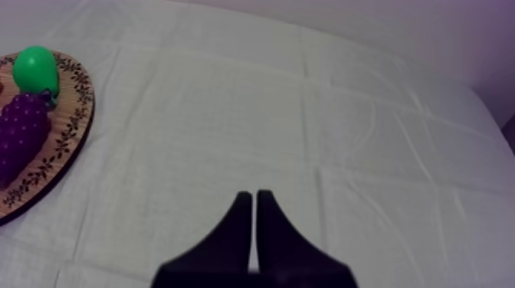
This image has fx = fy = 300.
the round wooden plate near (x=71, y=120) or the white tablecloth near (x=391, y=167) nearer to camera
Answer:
round wooden plate
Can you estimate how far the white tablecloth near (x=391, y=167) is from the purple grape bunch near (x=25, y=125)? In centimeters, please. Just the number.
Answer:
46.0
